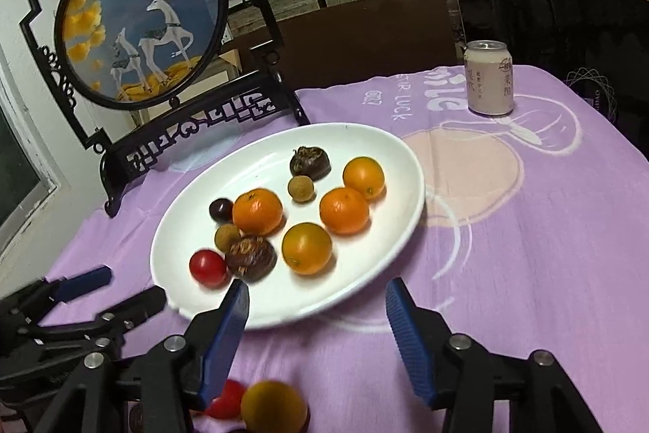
(1) What's the actual width across the orange at (x=305, y=248)?
(A) 3cm
(B) 2cm
Solution: A
(2) Could you estimate how far the white plate at (x=281, y=298) is from the camera?
(A) 32cm
(B) 21cm
Solution: B
(3) In the actual world, the orange at (x=305, y=248) is how far from the can at (x=486, y=59)?
(A) 30cm
(B) 6cm
(C) 14cm
(D) 3cm
Solution: A
(4) Tell me the distance from the viewpoint to the cherry tomato at (x=206, y=265).
(A) 13cm
(B) 22cm
Solution: B
